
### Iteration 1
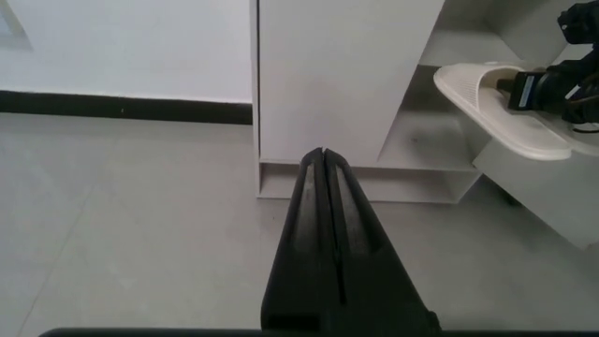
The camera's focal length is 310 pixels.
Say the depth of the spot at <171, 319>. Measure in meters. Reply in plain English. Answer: Seen from the camera, the spot at <171, 319> lies at a depth of 0.463 m.
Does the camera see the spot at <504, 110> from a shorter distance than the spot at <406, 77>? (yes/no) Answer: Yes.
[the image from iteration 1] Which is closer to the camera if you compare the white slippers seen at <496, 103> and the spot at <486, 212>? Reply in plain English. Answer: Looking at the white slippers seen at <496, 103> and the spot at <486, 212>, what sits nearer the lens is the white slippers seen at <496, 103>.
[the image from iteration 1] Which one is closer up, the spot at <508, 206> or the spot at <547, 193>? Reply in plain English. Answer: Depth-wise, of the spot at <508, 206> and the spot at <547, 193>, the nearer is the spot at <547, 193>.

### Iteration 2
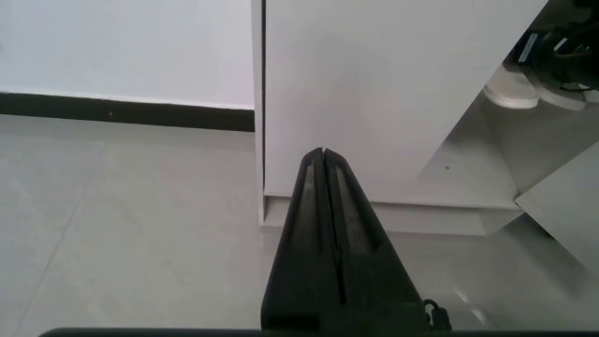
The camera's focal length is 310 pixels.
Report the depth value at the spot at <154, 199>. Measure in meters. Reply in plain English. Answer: From the viewpoint of this photo, the spot at <154, 199> is 0.540 m away.
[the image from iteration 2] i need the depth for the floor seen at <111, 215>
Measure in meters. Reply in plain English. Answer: Relative to the camera, the floor seen at <111, 215> sits at a depth of 0.517 m.

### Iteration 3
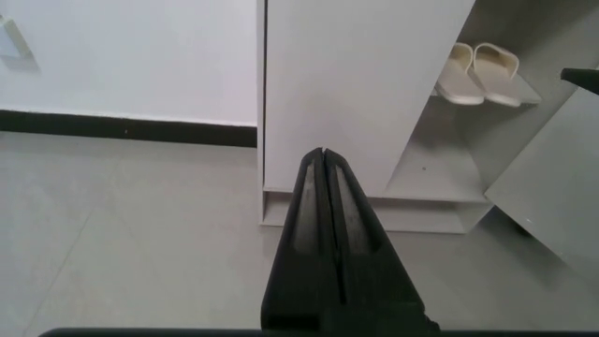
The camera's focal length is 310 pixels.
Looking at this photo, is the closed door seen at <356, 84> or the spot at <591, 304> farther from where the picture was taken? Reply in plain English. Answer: Seen from the camera, of the closed door seen at <356, 84> and the spot at <591, 304> the further one is the spot at <591, 304>.
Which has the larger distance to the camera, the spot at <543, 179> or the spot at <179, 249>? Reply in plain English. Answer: In terms of distance to the camera, between the spot at <543, 179> and the spot at <179, 249> the larger belongs to the spot at <179, 249>.
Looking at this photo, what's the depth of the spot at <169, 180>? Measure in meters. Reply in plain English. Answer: From the lens, the spot at <169, 180> is about 0.633 m away.
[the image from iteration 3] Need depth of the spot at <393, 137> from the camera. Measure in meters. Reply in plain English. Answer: Looking through the camera, the spot at <393, 137> is about 0.425 m away.
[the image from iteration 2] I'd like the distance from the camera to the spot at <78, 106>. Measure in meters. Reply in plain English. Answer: The distance from the camera to the spot at <78, 106> comes out to 0.584 m.
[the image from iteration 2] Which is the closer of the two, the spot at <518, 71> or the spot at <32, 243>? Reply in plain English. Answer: Of the spot at <518, 71> and the spot at <32, 243>, the lower depth value goes to the spot at <518, 71>.
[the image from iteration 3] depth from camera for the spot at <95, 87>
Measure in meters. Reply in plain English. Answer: Measured from the camera, the spot at <95, 87> is 0.607 m away.
